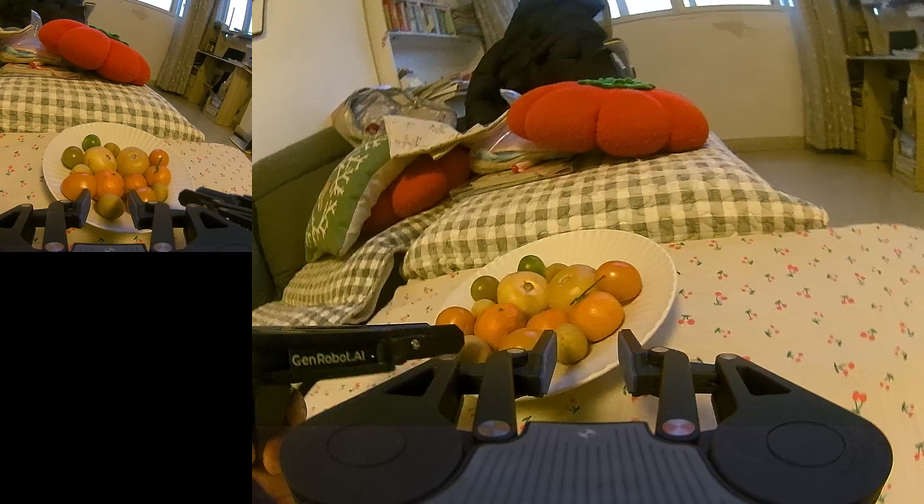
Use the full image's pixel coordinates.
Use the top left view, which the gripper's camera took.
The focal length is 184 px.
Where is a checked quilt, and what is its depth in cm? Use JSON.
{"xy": [65, 104], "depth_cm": 33.7}
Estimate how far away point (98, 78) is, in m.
0.475
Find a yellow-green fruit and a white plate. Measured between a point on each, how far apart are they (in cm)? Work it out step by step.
Yellow-green fruit: pixel (110, 206), depth ≈ 18.1 cm
White plate: pixel (181, 180), depth ≈ 24.9 cm
Gap across the image ≈ 10.3 cm
Depth gap = 24.9 − 18.1 = 6.8 cm
Distance = √(gap across the image² + depth gap²) = √(10.3² + 6.8²) = 12.3 cm
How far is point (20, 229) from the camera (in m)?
0.067
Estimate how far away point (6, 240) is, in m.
0.058
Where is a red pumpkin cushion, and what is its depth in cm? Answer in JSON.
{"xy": [94, 50], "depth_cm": 38.6}
